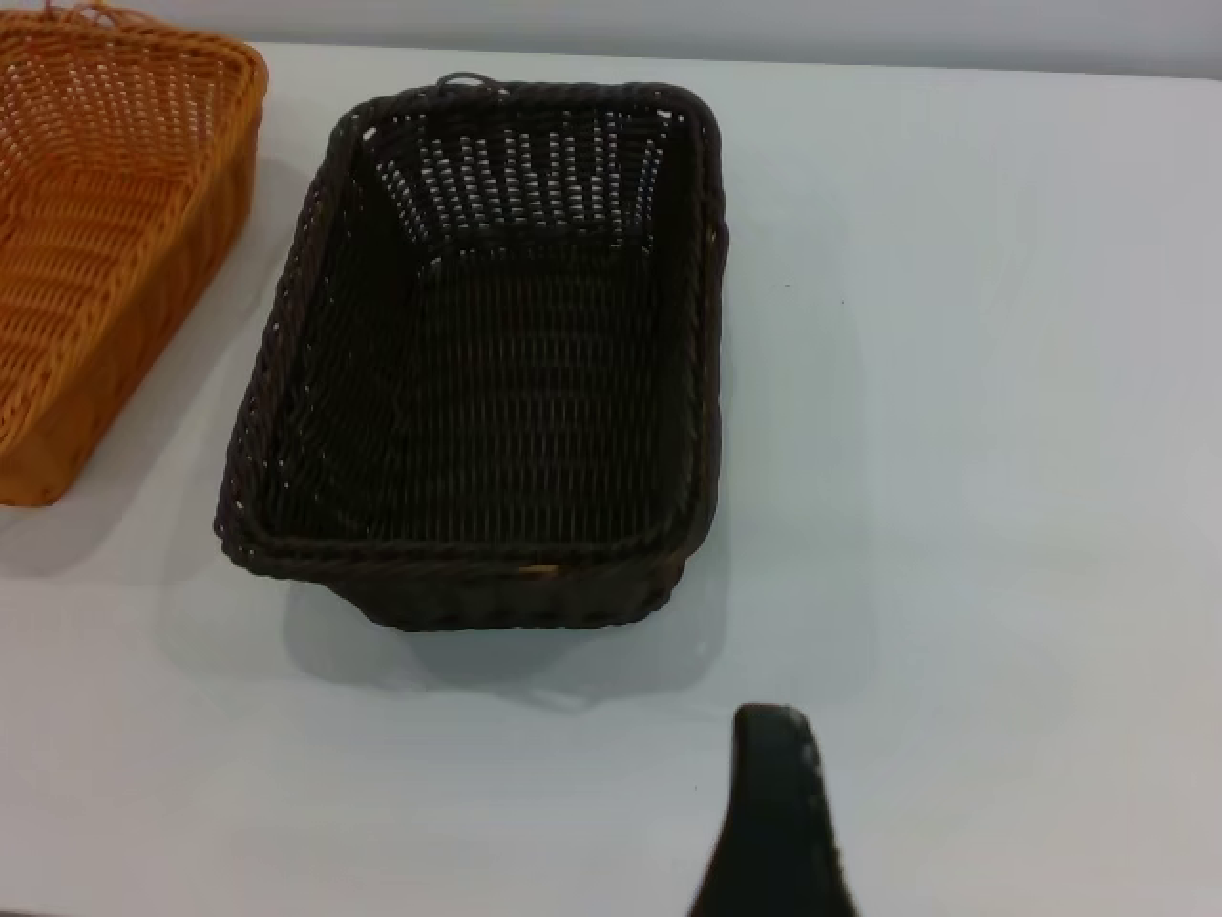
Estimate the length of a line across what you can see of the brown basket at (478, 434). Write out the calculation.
True size ≈ 19.3 cm
Edges: (261, 346), (717, 364)
Size in pixels = sqrt((717 - 261)^2 + (364 - 346)^2) = 456 px
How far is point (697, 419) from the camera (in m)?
0.464
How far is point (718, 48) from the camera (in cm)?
76.5
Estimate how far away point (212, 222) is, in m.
0.619
